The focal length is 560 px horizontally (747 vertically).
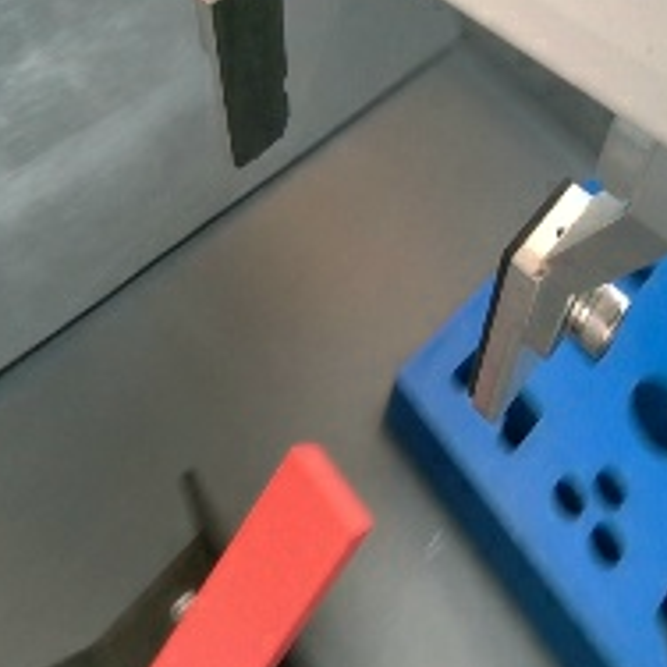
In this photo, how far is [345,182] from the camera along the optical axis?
0.47 meters

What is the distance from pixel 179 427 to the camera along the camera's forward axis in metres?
0.36

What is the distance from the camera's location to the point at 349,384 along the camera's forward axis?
15.30 inches

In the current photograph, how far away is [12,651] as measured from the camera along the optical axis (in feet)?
0.98

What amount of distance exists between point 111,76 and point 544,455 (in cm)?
34.4

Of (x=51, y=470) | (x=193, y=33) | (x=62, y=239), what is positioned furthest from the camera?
(x=193, y=33)

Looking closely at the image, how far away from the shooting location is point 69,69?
0.38 m

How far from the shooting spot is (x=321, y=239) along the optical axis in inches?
17.39

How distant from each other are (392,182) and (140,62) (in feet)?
0.69

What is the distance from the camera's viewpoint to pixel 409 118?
509 millimetres

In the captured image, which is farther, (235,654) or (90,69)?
(90,69)

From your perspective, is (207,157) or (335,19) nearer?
(207,157)

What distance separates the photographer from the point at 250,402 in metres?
0.38

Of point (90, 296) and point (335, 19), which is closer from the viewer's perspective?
point (90, 296)

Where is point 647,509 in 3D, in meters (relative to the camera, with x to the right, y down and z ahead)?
(0.181, 0.076, 0.313)

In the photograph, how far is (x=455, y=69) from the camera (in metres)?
0.55

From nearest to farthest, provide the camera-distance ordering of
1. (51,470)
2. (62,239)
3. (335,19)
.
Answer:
(51,470) < (62,239) < (335,19)

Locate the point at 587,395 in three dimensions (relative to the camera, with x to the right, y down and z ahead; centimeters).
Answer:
(15.8, 2.9, 34.2)

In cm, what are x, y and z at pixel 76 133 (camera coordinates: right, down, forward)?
(-17.6, -10.3, 37.9)

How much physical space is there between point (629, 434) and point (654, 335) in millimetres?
66

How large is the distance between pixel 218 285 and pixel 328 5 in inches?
8.40

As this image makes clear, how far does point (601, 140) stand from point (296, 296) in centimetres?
29.9

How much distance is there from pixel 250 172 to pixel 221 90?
1.017 feet
